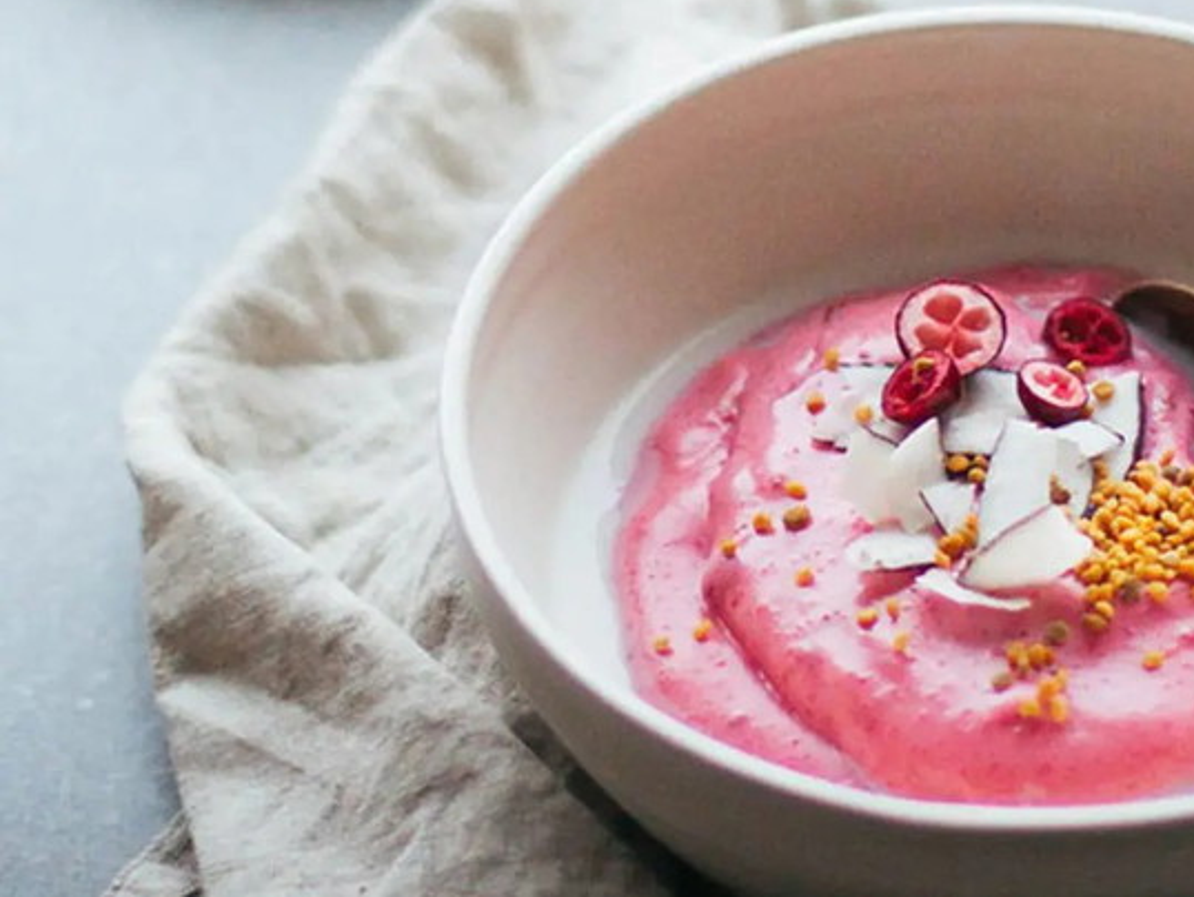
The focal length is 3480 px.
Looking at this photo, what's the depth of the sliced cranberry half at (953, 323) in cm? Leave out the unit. 48
